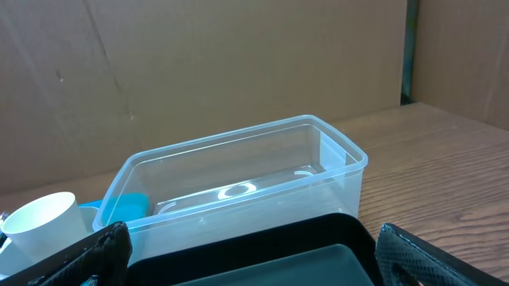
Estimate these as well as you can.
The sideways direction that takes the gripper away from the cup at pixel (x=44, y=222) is right.
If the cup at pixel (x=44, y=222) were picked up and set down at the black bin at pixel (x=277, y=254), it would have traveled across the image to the right.
